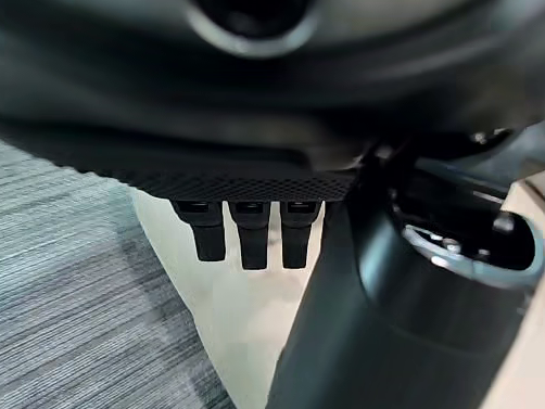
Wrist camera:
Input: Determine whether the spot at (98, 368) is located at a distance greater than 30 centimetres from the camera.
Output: Yes.
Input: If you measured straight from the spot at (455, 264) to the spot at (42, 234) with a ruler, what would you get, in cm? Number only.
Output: 75.0
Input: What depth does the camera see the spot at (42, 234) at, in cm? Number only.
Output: 64.6
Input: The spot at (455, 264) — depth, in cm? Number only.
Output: 5.3
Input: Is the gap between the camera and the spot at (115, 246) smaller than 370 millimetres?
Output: No.
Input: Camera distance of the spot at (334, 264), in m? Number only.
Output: 0.071
